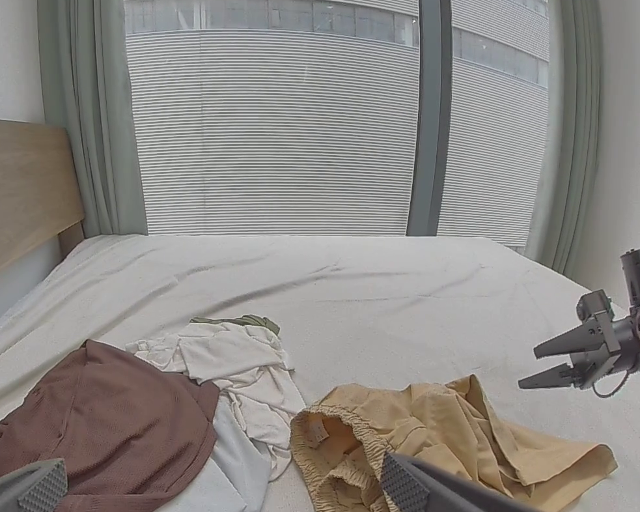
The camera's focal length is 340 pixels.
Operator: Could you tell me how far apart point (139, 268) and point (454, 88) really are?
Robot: About 1633 millimeters
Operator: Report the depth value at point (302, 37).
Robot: About 1404 millimeters
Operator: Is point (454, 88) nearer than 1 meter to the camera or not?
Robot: No
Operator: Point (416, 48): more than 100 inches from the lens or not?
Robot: No
